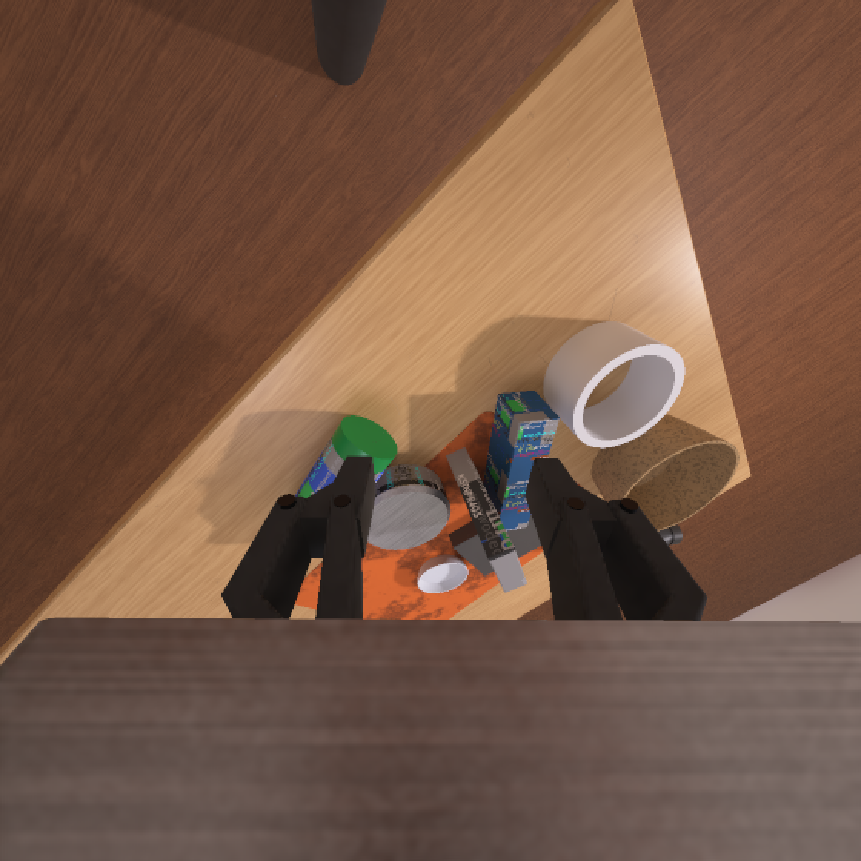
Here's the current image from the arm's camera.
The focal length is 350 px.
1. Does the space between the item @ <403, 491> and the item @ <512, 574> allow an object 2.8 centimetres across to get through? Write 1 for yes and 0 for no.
0
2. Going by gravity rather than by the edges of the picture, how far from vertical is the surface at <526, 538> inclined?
90°
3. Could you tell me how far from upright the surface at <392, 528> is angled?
90°
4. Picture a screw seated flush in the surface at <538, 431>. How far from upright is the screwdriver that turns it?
0°
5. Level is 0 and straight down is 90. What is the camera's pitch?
52°
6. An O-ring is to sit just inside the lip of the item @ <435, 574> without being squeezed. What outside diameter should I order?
6.0 centimetres
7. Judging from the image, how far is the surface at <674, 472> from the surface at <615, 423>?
15.9 centimetres
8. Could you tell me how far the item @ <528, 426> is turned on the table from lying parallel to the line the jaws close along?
90°
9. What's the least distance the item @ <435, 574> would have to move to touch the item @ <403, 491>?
7.2 centimetres
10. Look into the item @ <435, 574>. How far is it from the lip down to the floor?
1.2 centimetres
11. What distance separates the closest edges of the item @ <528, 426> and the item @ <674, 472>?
8.5 centimetres
